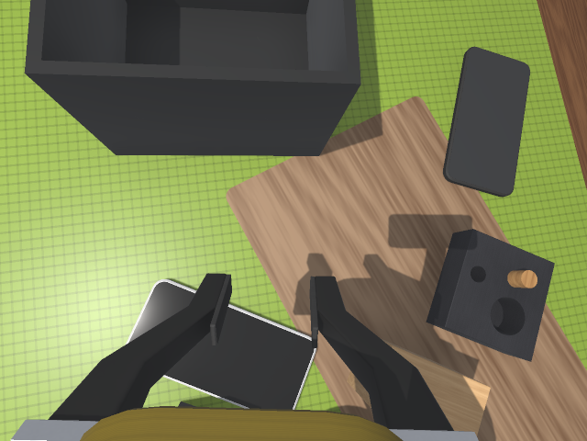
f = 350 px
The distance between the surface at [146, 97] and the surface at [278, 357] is 219 mm.
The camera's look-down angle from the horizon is 79 degrees.
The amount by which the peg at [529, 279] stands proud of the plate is 16 mm.
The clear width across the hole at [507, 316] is 32 mm.
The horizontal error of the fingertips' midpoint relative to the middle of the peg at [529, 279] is 219 mm.
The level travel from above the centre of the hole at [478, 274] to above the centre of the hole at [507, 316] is 42 mm.
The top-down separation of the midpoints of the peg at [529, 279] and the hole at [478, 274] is 34 mm.
